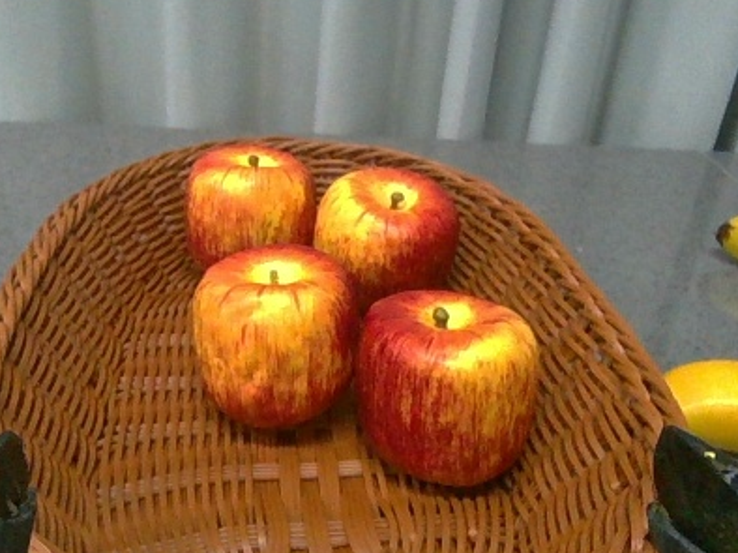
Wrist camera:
The apple basket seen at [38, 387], left or right of the fingertips, and how much in cm?
That's 8.9 cm to the left.
Q: lateral offset of the apples from the end effector's fingertips. Use cm.
I'd say 0.4 cm to the left.
How far ahead of the fingertips, along the gripper's axis, is the apples in cm?
About 14.9 cm.
Tell me how much farther the gripper must advance to line up with the apple basket. Use cm.
14.0 cm from the fingertips.
